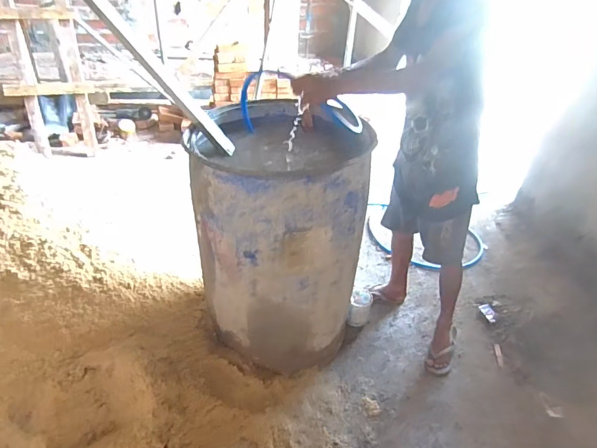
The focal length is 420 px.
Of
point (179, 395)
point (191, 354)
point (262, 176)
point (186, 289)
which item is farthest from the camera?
point (186, 289)

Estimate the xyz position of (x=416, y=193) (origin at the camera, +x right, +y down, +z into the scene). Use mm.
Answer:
(445, -117, 1583)

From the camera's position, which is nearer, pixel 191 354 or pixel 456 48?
pixel 456 48

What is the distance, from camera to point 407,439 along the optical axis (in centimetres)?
148.3

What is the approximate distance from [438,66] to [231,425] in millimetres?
1300

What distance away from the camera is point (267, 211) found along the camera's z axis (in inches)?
45.78

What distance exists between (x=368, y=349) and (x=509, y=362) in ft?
1.976

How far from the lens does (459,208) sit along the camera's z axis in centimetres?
145.9

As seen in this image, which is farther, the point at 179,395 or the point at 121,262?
the point at 121,262

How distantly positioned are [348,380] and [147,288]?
860 mm

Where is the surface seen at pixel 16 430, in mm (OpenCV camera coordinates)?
(-853, 625, 1270)

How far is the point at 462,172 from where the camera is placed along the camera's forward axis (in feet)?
4.582

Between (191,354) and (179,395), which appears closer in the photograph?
(179,395)

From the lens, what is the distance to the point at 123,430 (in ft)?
4.029

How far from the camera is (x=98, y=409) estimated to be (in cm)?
126.0

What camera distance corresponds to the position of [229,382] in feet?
4.883

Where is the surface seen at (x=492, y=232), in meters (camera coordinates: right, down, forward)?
(1.152, 0.053, 2.489)

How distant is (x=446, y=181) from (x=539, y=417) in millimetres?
959

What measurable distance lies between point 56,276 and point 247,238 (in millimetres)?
712

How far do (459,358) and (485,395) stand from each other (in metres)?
0.183

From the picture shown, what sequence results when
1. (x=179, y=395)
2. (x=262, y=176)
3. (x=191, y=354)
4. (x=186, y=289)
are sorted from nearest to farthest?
(x=262, y=176) < (x=179, y=395) < (x=191, y=354) < (x=186, y=289)

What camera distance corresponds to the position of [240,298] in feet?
4.588

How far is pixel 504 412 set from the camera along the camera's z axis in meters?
1.571
